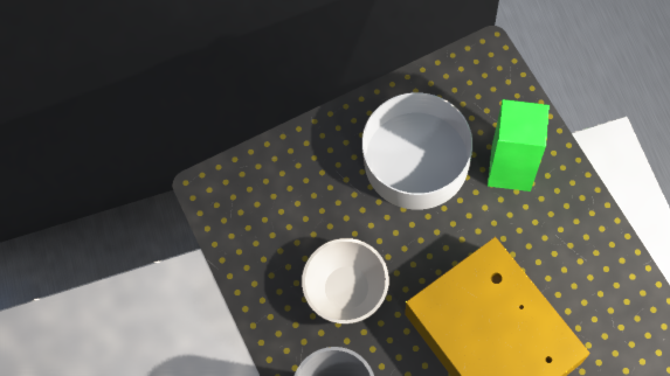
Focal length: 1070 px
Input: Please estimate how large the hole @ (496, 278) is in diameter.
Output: 11 mm
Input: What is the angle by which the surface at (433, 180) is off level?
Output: 0 degrees
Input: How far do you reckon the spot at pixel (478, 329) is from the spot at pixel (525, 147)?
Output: 174 mm
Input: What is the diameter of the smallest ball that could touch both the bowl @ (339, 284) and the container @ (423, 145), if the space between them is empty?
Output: 57 mm
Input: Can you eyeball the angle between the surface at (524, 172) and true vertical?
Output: 0 degrees
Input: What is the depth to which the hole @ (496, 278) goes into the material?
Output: 10 mm
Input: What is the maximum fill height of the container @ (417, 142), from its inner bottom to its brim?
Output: 46 mm
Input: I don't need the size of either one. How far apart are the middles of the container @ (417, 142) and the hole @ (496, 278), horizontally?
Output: 158 mm
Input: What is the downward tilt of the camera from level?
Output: 70 degrees
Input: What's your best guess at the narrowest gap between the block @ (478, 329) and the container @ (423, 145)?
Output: 68 mm
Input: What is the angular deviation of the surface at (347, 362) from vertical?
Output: 6 degrees
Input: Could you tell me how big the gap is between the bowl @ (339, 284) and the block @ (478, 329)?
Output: 22 mm
